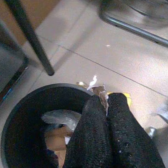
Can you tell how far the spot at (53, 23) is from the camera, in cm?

79.5 centimeters

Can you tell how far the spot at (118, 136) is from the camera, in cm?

6.1 centimeters

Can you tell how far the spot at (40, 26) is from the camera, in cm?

78.7 centimeters

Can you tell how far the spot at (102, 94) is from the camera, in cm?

9.4 centimeters

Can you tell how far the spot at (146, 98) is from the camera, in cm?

67.7 centimeters

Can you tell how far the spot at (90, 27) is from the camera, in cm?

78.7 centimeters

